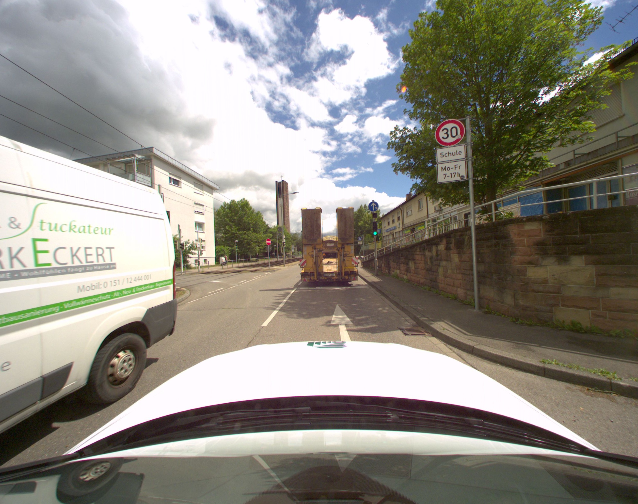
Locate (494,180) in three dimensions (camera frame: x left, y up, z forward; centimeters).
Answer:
(-561, 227, 783)

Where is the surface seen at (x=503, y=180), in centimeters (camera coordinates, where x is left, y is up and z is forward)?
(-596, 229, 790)

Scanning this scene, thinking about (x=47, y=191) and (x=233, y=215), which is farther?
(x=233, y=215)

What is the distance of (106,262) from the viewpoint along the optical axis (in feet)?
7.90

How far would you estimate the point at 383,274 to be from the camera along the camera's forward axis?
46.1 feet

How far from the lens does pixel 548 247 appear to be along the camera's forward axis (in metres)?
3.96

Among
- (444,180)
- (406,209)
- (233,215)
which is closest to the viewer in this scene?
(444,180)

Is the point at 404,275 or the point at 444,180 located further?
the point at 404,275

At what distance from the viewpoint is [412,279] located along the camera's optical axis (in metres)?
9.37

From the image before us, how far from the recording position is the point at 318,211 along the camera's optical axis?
1010 centimetres

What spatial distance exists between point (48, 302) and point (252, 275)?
1569 centimetres

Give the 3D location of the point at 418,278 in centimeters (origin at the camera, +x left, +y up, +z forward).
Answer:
(-351, -102, 886)

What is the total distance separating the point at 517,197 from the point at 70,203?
17.8m

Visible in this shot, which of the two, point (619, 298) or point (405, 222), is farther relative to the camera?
point (405, 222)

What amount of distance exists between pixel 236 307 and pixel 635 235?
26.1 feet

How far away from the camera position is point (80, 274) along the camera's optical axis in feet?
7.11

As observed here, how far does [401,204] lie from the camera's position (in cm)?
3380

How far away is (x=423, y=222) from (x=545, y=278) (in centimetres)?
2461

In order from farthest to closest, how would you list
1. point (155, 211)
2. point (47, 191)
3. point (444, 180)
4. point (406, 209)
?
1. point (406, 209)
2. point (444, 180)
3. point (155, 211)
4. point (47, 191)

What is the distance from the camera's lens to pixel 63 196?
207 centimetres

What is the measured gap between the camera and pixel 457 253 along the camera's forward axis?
6167mm

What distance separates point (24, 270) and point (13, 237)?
0.81ft

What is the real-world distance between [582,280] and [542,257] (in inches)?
22.9
